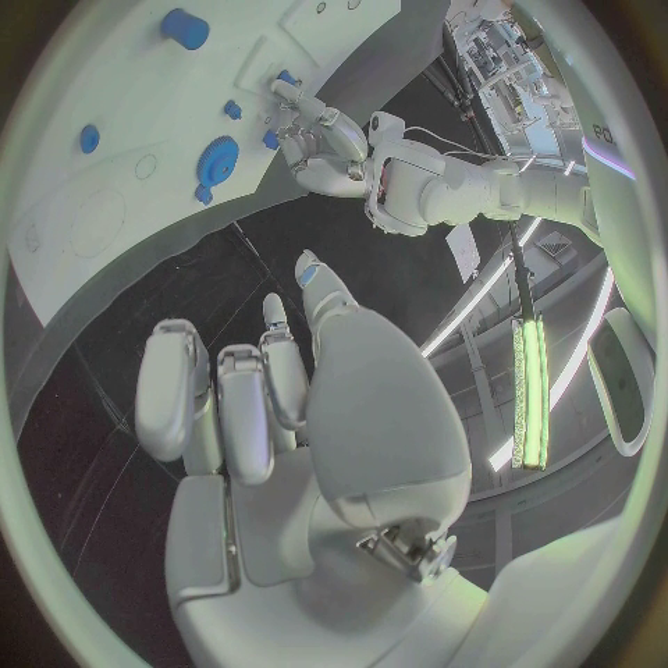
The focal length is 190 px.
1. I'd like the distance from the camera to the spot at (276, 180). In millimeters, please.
404
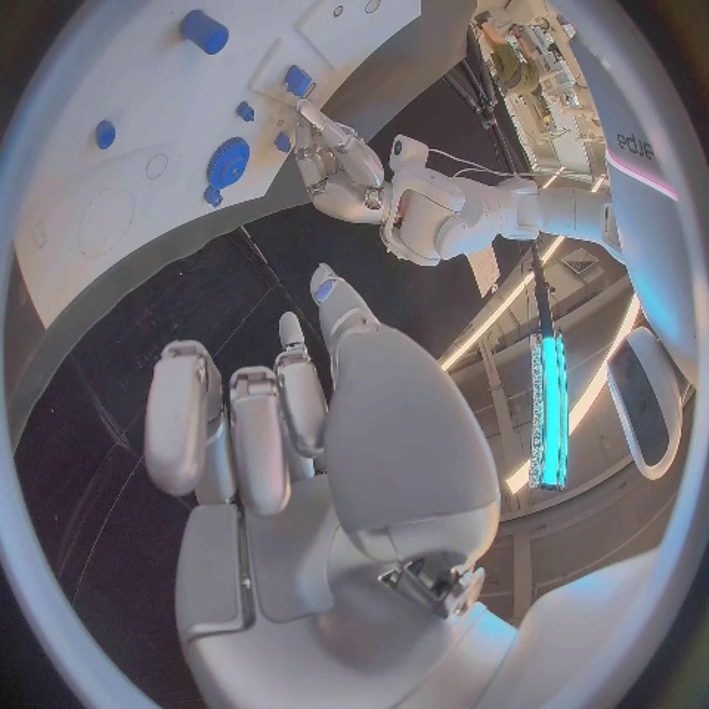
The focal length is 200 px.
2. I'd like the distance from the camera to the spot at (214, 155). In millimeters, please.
159
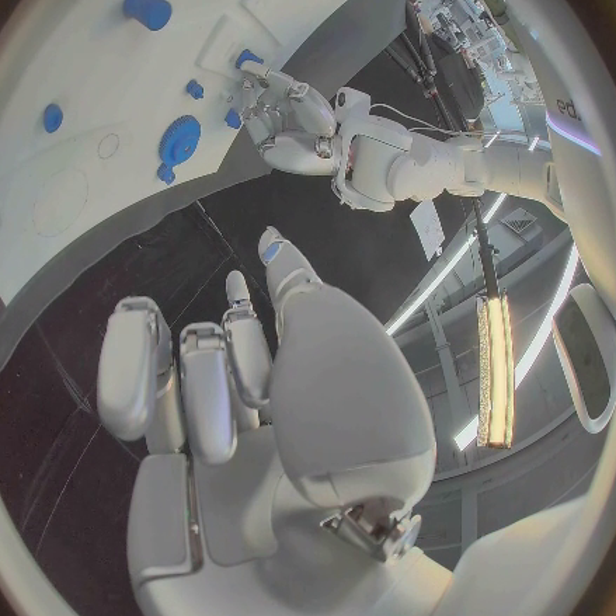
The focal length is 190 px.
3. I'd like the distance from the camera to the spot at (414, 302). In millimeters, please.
2386
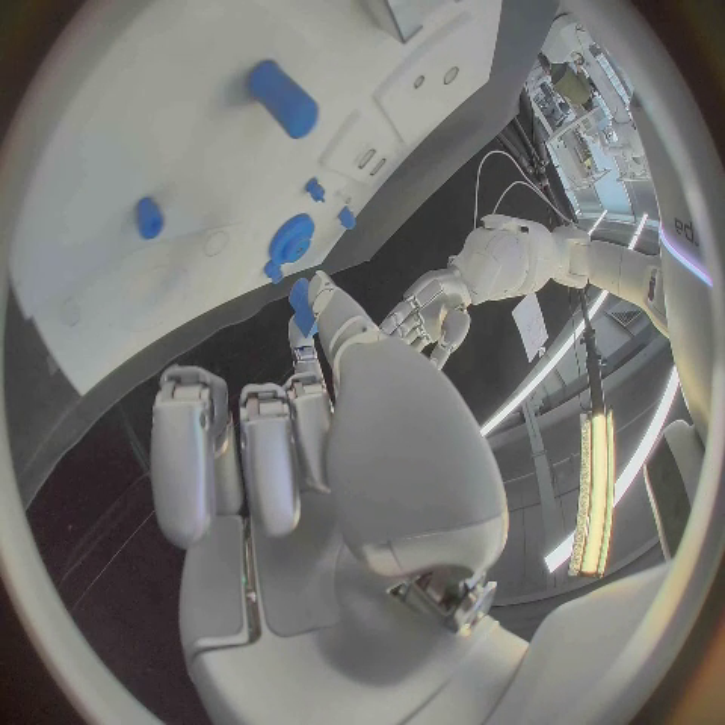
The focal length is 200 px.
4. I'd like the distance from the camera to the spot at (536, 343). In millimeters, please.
982
